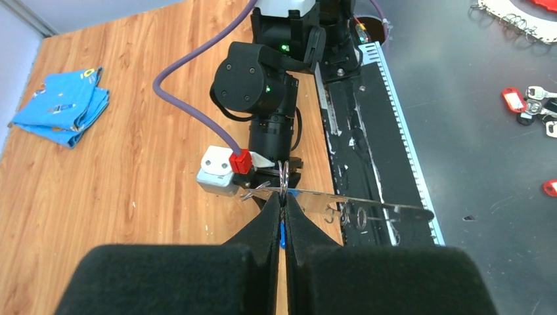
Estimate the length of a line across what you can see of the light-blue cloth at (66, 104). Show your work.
True span ~ 19.0 cm
Opposite edges: (41, 135), (96, 68)
Span in pixels = sqrt((96 - 41)**2 + (135 - 68)**2) = 87 px
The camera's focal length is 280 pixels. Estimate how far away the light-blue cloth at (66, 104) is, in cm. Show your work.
Distance = focal length * true span / span in pixels = 280 * 19.0 / 87 = 61.1 cm
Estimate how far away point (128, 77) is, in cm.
63.9
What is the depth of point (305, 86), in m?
0.529
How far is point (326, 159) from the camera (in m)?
0.464
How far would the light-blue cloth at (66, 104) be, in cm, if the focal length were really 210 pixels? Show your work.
Distance = focal length * true span / span in pixels = 210 * 19.0 / 87 = 45.9 cm
